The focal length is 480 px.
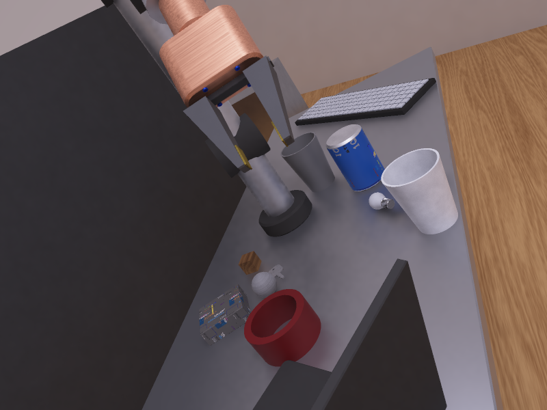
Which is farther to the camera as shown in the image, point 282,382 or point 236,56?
point 282,382

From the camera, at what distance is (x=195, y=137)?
153.5 centimetres

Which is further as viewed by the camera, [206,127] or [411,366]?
[206,127]

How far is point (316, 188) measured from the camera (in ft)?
3.303

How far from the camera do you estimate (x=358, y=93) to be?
51.70 inches

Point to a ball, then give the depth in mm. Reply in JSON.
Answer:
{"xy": [264, 284], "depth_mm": 781}

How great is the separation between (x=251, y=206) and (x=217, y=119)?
74.1cm

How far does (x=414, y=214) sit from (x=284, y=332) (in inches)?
9.74

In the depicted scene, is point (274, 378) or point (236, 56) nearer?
point (236, 56)

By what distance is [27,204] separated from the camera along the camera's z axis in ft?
3.098

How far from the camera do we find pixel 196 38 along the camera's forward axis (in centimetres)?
42.8

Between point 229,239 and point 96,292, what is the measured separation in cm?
30.3

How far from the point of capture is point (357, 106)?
48.78 inches

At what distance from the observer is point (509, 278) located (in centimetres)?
154.7

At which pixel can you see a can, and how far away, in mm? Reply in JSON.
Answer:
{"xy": [355, 157], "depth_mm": 868}

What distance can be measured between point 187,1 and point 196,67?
0.231 feet

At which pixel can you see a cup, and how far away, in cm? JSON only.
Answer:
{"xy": [309, 162], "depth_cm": 96.9}

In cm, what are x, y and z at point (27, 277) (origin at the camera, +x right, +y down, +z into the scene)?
(-46.0, 13.5, 89.2)

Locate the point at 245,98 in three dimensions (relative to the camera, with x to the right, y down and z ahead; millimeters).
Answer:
(-151, -566, 2541)

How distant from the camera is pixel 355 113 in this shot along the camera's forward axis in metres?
1.213
